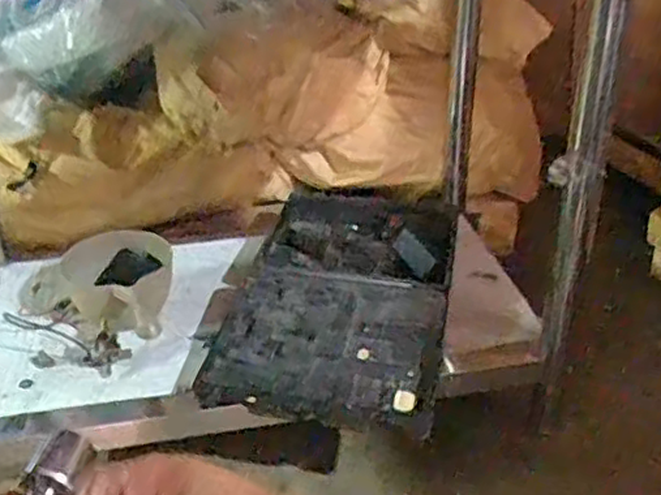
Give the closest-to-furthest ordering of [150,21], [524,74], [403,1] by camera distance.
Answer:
[150,21], [403,1], [524,74]

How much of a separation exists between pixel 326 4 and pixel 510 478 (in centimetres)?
89.1

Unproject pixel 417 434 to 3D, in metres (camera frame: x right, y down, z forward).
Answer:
(0.115, 0.245, 0.976)

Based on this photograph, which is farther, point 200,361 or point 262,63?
point 262,63

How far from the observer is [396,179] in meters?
1.43

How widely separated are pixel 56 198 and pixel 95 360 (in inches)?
15.10

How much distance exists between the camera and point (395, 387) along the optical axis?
3.269ft

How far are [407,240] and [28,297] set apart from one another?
63.1cm

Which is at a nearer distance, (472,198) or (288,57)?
(288,57)

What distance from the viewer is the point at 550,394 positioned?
1.06m

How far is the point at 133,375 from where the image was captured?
3.428 feet

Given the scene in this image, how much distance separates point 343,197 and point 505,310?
0.42 m

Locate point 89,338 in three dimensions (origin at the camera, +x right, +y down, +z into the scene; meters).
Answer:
(-0.356, 0.134, 1.093)

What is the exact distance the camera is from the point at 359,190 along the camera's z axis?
1438 mm

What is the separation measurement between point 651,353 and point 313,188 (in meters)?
0.67

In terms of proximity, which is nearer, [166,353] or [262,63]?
[166,353]

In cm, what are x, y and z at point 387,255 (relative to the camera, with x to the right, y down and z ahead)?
(9.4, 1.4, 122.3)

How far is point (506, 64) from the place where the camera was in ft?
5.21

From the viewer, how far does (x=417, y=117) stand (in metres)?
1.41

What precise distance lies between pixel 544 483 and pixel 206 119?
0.79 metres

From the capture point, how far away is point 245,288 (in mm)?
1152

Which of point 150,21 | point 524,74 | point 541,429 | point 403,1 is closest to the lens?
point 541,429

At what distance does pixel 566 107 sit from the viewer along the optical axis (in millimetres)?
1735
